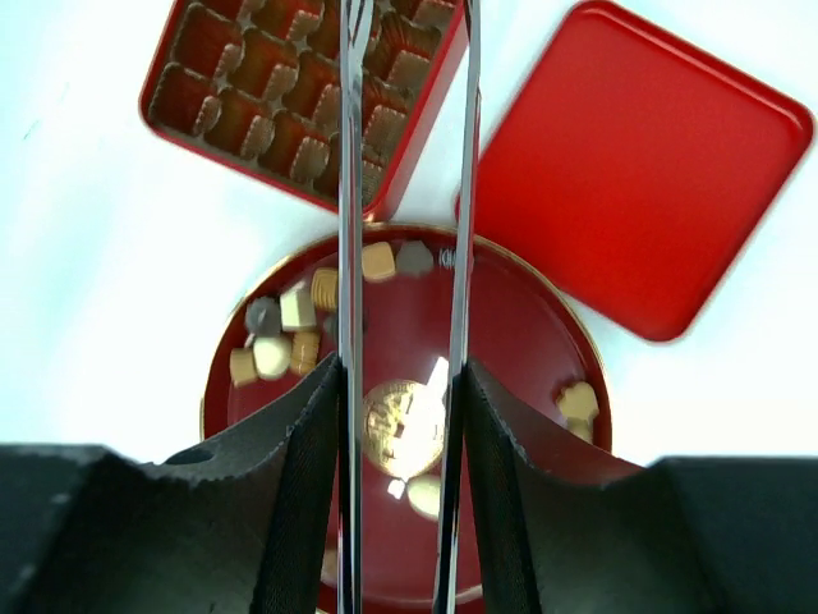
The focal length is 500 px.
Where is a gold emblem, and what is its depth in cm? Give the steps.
Pixel: (404, 421)
Edge pixels: (403, 380), (403, 479)
Apparent span = 479 - 380 = 99 px
Actual span ≈ 7.5 cm
Depth = focal length × actual span / apparent span = 500 × 7.5 / 99 = 37.9 cm
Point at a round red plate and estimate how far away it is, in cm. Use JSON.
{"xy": [527, 335], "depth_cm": 36.4}
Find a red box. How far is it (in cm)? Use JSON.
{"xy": [239, 90], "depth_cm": 36.4}
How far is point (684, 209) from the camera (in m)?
0.35
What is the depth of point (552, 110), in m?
0.36
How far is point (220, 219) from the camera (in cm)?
39.5
